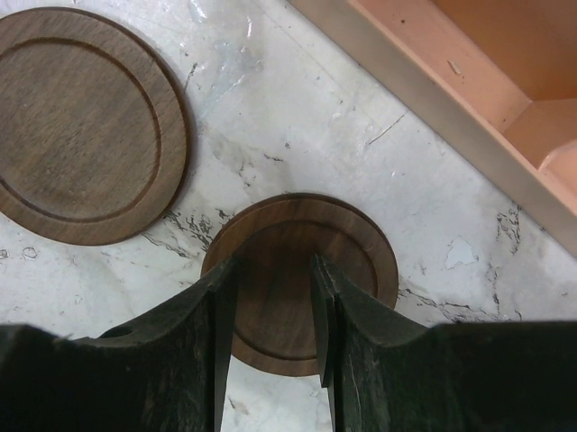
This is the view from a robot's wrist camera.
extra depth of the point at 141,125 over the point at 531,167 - 0.023 metres
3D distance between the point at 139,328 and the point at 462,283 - 0.149 metres
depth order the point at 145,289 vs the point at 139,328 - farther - the point at 145,289
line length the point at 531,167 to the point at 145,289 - 0.159 metres
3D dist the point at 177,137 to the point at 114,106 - 0.026 metres
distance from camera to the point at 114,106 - 0.134 metres
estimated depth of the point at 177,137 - 0.136 metres
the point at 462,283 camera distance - 0.169 metres
